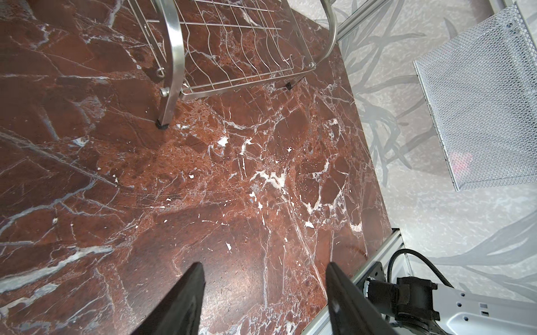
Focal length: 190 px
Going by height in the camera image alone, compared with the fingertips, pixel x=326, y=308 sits lower.
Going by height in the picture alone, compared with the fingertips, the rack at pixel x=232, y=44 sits higher.
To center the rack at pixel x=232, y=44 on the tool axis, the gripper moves 7 centimetres to the left and 12 centimetres up.
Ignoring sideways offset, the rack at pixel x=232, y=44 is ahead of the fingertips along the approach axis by 38 centimetres.
